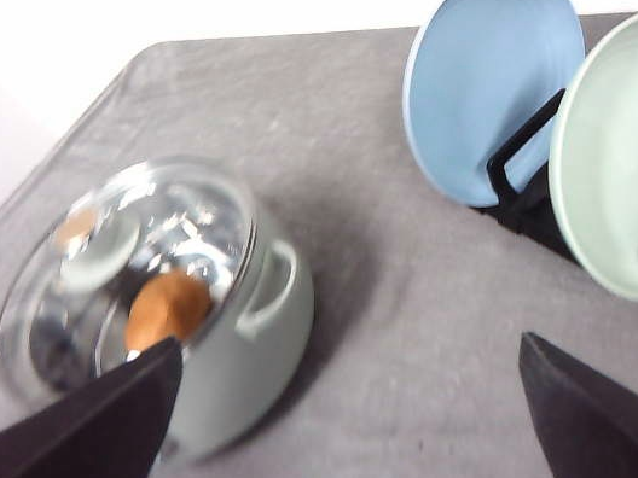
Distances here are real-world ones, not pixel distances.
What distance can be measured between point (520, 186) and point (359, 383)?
0.230 metres

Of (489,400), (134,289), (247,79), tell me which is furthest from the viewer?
(247,79)

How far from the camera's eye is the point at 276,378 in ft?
1.487

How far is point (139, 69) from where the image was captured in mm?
1010

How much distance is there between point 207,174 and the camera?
502mm

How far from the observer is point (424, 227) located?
0.540 meters

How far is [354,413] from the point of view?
1.497 feet

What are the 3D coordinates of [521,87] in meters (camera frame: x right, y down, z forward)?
(0.187, -0.140, 0.493)

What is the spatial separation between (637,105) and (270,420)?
38.7 cm

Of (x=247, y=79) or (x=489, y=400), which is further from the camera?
(x=247, y=79)

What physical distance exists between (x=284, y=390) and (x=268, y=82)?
48.8 centimetres

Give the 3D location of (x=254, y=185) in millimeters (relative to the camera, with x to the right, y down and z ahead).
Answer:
(-80, -67, 685)

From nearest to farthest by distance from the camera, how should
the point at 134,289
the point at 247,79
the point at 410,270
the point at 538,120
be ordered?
the point at 538,120
the point at 410,270
the point at 134,289
the point at 247,79

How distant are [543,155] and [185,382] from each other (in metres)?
0.371

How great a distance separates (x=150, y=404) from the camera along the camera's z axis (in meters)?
0.109

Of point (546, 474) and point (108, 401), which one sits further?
point (546, 474)

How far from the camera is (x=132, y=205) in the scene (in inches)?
21.22

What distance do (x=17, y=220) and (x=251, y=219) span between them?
57.5 cm

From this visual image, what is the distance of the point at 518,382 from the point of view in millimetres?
417

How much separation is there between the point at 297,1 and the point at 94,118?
40.7 cm

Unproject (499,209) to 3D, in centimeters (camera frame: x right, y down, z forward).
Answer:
(16.6, -2.7, 49.4)

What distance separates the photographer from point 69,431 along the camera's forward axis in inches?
3.38

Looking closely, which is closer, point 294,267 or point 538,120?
point 294,267
